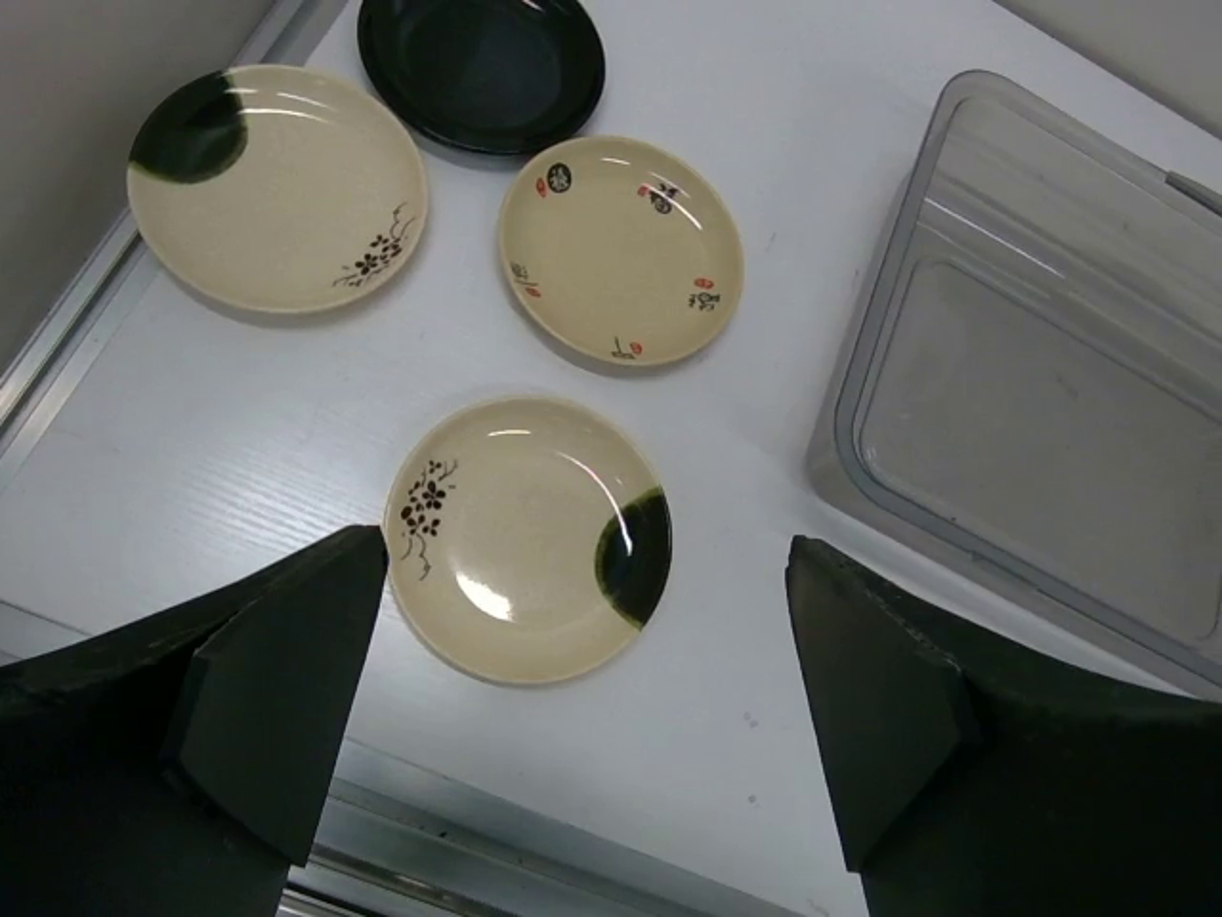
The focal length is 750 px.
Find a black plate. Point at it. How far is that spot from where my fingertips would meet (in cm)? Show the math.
Where the fingertips would meet: pixel (580, 549), depth ≈ 14.9 cm
Black plate: pixel (499, 77), depth ≈ 46.4 cm
Forward = object depth − fingertip depth = 46.4 − 14.9 = 31.5 cm
Right of the fingertips ≈ -6.4 cm
Down from the fingertips ≈ -25.8 cm
Straight-line distance = √(forward² + right² + down²) = √(31.5² + (-6.4)² + (-25.8)²) = 41.2 cm
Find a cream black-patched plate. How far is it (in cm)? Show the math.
Location: (527, 516)
Edges: (526, 398), (526, 682)
Apparent size = 682 − 398 = 284 px
True size ≈ 15.1 cm
Depth = focal length × true size ÷ apparent size = 750 × 15.1 ÷ 284 = 39.9 cm
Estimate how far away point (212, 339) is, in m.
0.39
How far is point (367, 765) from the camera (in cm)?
36.1
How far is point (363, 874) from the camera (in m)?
0.35
